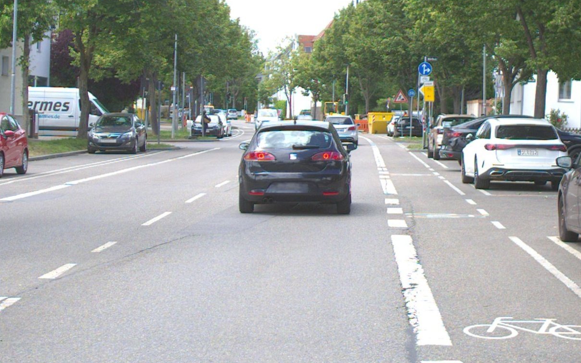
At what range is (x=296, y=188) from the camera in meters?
24.4

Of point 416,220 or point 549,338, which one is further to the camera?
point 416,220

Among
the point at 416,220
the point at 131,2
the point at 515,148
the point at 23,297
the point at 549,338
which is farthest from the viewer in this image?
the point at 131,2

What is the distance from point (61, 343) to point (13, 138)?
2714 centimetres

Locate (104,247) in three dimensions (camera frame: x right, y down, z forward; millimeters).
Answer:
(-2151, 762, 19052)

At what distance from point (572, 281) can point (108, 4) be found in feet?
133

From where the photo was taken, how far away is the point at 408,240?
2046cm

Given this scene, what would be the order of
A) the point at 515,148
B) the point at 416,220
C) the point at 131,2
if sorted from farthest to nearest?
1. the point at 131,2
2. the point at 515,148
3. the point at 416,220

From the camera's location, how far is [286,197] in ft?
80.3

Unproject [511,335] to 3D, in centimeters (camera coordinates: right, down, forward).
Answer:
(157, 109, 1179)

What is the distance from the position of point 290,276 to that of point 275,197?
8478 mm

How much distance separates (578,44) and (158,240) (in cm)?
3232

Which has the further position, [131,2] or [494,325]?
[131,2]

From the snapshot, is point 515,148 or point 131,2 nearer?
point 515,148

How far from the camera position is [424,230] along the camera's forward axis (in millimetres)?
22760

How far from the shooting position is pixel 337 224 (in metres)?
23.7

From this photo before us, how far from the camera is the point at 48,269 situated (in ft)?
53.6

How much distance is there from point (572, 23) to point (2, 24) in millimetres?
18472

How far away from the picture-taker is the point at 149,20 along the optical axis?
213 ft

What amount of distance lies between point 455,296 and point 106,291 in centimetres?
305

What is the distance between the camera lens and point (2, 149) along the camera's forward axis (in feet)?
123

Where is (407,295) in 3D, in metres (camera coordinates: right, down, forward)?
(1.03, 0.99, 14.54)

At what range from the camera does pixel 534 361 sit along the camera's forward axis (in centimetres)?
1063
